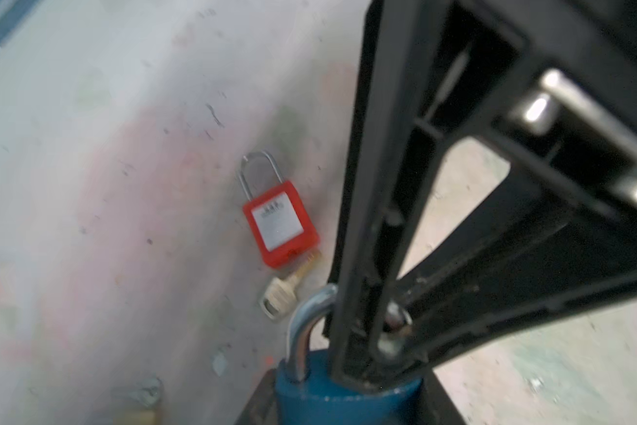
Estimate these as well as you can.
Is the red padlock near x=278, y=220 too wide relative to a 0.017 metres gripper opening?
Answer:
yes
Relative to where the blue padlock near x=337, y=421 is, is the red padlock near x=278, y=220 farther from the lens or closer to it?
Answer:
farther
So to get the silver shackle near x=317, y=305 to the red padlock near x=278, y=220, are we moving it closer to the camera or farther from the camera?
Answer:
farther
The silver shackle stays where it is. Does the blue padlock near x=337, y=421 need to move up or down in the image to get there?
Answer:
up
